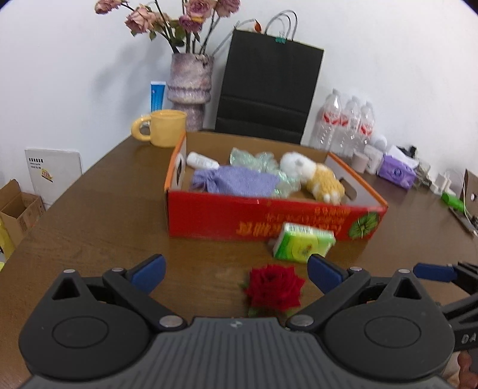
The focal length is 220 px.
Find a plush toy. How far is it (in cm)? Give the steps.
Pixel: (319, 179)
Edges: (285, 153), (341, 199)
Apparent size = sqrt((341 - 285)^2 + (199 - 153)^2) = 72 px
Real size: about 13.0 cm
Depth = focal length * real size / apparent size = 220 * 13.0 / 72 = 39.7 cm
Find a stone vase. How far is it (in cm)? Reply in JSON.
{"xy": [191, 70], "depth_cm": 52.3}
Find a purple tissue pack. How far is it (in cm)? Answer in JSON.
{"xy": [394, 171], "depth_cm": 61.3}
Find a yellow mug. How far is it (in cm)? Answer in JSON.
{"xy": [166, 123], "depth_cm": 49.0}
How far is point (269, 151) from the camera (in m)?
0.46
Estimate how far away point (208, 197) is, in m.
0.24
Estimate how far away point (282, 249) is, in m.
0.26
